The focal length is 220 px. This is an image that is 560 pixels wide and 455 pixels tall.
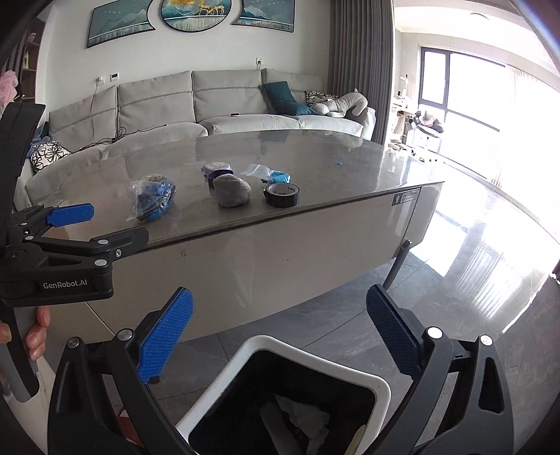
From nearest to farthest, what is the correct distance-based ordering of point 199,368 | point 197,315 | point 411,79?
point 197,315, point 199,368, point 411,79

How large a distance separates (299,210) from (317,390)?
0.911ft

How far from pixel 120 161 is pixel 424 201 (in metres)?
0.932

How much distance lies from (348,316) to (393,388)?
0.272m

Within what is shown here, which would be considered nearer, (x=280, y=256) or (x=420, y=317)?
(x=280, y=256)

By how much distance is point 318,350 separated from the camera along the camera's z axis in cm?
50.8

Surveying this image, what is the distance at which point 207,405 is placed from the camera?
0.173 m

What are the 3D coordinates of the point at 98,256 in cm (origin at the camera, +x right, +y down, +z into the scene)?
(-10.1, 1.5, 8.7)

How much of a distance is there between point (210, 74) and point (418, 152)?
3.239 metres

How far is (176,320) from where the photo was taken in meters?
0.086

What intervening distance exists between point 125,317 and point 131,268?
10.6 centimetres

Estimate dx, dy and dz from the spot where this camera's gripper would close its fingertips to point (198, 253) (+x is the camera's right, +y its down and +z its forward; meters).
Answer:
(-0.104, -0.006, 0.129)

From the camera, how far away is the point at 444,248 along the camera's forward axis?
0.902m

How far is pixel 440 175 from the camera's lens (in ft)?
1.732

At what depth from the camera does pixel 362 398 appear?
0.203 m

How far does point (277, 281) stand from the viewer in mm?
361

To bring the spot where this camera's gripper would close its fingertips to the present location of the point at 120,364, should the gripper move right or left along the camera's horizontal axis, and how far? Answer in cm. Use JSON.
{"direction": "left", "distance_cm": 5.3}

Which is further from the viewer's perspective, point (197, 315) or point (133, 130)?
point (133, 130)

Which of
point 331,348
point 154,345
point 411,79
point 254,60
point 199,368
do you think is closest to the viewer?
point 154,345

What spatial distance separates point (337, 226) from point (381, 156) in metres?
0.399

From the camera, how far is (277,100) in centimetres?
180.7

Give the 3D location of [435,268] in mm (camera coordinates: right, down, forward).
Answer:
(709, 176, 771)

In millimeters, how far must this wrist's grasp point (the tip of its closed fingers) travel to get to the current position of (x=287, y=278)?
246

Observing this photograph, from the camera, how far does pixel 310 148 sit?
0.590 meters

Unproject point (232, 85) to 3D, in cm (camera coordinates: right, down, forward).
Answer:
(-45.3, -139.2, 168.9)

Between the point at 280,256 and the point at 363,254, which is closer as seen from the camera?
the point at 280,256

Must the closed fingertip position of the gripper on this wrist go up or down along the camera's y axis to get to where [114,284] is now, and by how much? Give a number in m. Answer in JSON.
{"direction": "down", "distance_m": 0.036}
